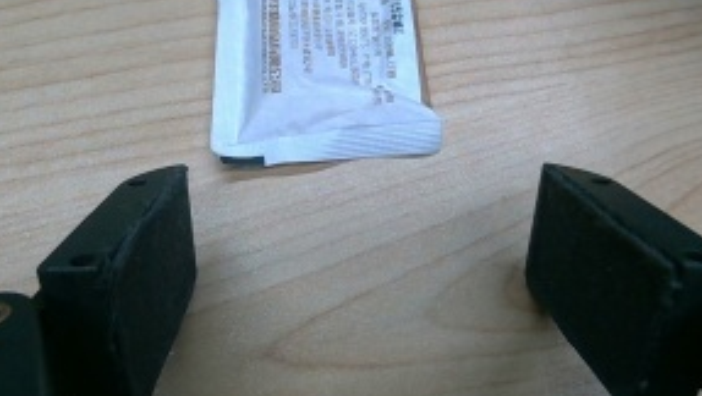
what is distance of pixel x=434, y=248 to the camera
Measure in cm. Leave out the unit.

10.7

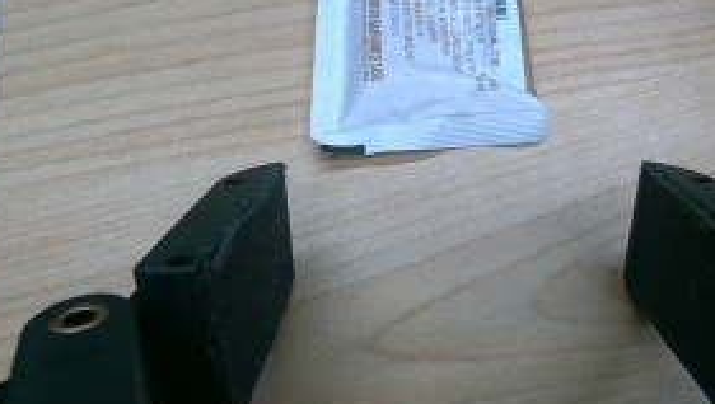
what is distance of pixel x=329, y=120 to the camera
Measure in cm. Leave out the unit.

11.9

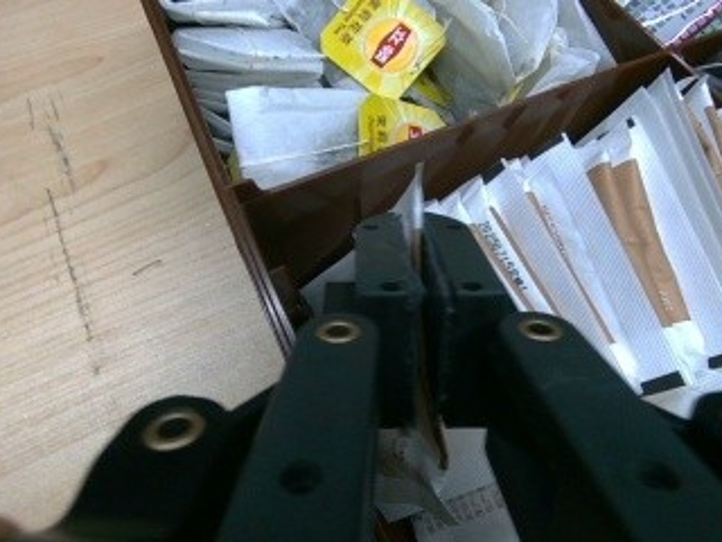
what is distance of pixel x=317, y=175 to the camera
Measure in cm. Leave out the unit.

11.1

